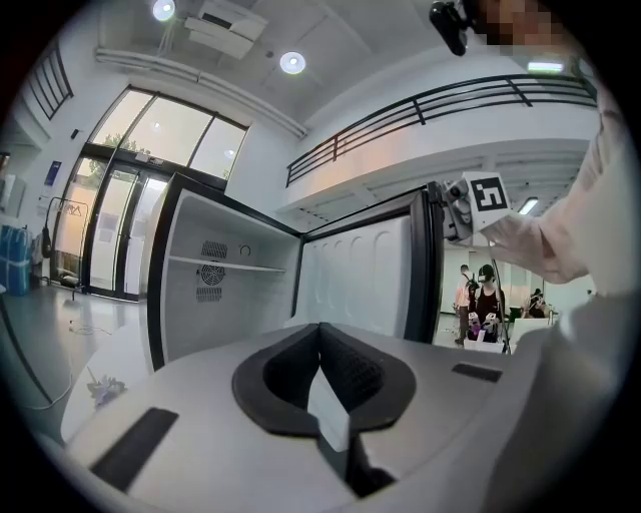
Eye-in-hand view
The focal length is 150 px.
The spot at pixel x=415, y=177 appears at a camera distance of 2.072 m.
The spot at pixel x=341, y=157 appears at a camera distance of 2.396 m.
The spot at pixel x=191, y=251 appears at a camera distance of 0.380 m.
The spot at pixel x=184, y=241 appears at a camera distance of 0.358 m.
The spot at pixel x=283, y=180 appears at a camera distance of 3.809 m.
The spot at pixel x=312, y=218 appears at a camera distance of 4.469 m.
